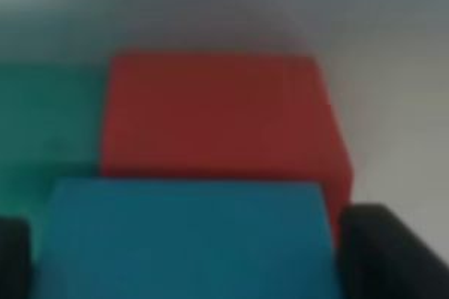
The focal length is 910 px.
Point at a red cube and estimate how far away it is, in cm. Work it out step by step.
Location: (217, 111)
Endpoints: (107, 87), (348, 158)
Size in pixels = √((348 − 107)² + (158 − 87)²) = 251 px
True size ≈ 4.4 cm
Distance = focal length × true size / size in pixels = 910 × 4.4 / 251 = 16.0 cm
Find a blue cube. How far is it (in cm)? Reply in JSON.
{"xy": [183, 289], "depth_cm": 12.0}
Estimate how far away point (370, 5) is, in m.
0.17
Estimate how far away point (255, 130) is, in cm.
15.1
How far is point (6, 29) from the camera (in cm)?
17.6
